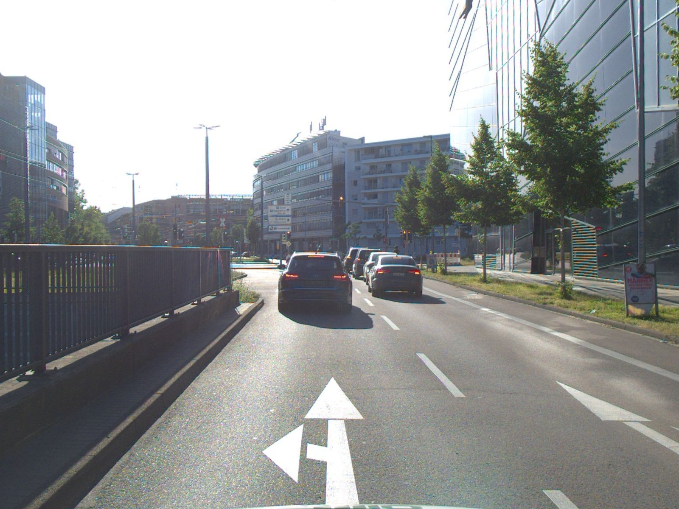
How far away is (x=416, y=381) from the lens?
8.21 metres

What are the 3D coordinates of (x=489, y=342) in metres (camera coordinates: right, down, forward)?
(2.59, 1.44, 11.84)

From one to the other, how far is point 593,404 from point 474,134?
2463 centimetres

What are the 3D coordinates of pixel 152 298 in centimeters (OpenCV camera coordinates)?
(-247, 56, 904)

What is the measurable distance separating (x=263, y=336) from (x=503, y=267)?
34453 millimetres

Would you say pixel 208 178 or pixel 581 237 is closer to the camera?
pixel 581 237

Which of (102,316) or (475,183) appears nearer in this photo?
(102,316)

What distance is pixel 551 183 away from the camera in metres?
20.2

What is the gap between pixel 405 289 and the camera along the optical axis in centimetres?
2315

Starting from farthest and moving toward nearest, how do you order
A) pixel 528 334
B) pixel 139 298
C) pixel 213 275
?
pixel 213 275 → pixel 528 334 → pixel 139 298

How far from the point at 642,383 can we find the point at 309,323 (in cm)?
730

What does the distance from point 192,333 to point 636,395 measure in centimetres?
658

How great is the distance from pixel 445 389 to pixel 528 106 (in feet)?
48.2

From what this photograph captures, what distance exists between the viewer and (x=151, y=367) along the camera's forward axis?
8.09 meters

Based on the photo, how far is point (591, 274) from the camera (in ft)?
98.8

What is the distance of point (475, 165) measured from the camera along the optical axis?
30.7 m

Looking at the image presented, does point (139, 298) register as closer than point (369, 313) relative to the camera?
Yes

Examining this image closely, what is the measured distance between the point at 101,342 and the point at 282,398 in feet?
6.73

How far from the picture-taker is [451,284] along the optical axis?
3300cm

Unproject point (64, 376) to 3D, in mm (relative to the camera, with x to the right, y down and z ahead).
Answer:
(-2231, 945, 5542)

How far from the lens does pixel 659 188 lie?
24.0 m

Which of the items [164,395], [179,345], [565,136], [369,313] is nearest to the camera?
[164,395]

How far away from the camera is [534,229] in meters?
38.2
